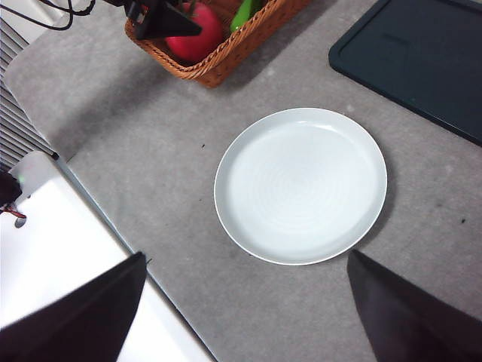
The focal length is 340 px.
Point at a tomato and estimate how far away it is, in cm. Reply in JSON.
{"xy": [196, 38], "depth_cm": 45.0}
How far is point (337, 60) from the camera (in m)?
0.431
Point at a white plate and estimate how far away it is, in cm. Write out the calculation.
Position in the image: (301, 185)
Edges: (214, 187), (387, 187)
Size in pixels = 387 − 214 = 173 px
Physical size ≈ 18.6 cm
Distance from the camera = focal length × physical size ÷ size in pixels = 340 × 18.6 ÷ 173 = 36.6 cm
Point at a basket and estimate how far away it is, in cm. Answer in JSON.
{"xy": [225, 56], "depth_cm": 42.5}
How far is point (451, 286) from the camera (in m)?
0.299
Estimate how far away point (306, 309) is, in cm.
32.6
